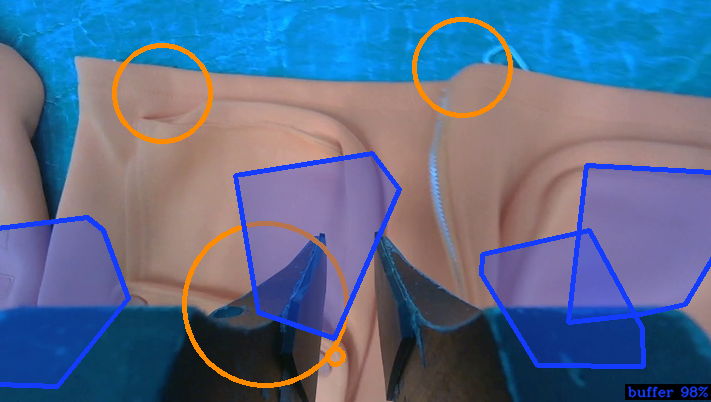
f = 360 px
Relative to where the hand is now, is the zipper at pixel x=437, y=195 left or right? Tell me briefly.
Right, that's it.
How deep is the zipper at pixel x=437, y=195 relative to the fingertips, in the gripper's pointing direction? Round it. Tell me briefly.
About 4 cm.
